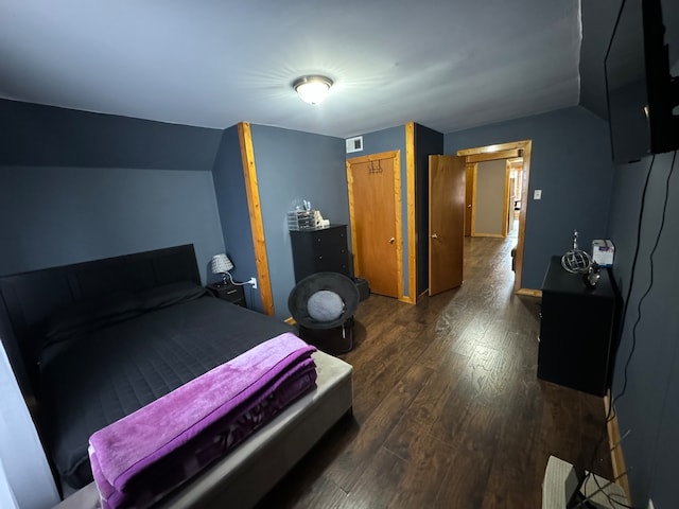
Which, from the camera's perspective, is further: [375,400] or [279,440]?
[375,400]

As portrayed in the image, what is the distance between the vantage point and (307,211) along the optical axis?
3203mm

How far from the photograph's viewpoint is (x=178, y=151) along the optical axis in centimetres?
276

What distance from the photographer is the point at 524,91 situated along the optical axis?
229 cm

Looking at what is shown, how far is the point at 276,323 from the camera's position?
85.2 inches

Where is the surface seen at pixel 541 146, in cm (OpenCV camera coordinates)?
(242, -129, 316)

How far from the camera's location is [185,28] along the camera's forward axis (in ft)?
3.87

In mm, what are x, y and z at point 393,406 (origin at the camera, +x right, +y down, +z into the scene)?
(379, 1078, 1869)

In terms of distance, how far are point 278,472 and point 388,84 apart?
2529mm

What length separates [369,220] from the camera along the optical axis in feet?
12.7

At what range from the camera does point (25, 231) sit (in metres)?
2.12

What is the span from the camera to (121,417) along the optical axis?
134cm

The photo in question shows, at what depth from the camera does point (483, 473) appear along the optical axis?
4.59 ft

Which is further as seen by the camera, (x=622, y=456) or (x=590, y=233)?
(x=590, y=233)

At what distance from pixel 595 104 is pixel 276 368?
3566 millimetres

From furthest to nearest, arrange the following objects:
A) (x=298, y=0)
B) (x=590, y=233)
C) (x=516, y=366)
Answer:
(x=590, y=233) → (x=516, y=366) → (x=298, y=0)

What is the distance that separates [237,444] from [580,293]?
7.55 ft

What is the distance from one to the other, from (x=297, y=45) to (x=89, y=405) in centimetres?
220

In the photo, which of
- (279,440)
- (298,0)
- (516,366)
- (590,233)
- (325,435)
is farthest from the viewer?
(590,233)

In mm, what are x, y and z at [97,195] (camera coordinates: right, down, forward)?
(-2248, -546, 2447)

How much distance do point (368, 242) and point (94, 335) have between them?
3158 mm

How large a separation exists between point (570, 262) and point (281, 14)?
2857 millimetres

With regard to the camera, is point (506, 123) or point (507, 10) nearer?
point (507, 10)
